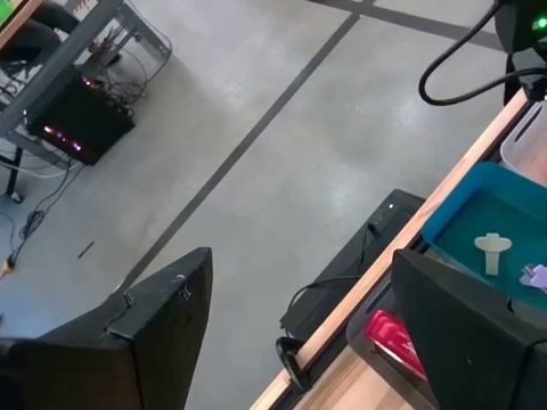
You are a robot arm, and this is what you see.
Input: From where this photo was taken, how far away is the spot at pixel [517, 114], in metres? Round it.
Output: About 0.51 metres from the camera.
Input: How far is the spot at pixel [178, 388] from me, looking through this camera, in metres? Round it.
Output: Approximately 0.08 metres.
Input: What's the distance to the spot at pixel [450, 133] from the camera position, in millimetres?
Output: The camera is 1492 millimetres from the spot at pixel [450, 133].
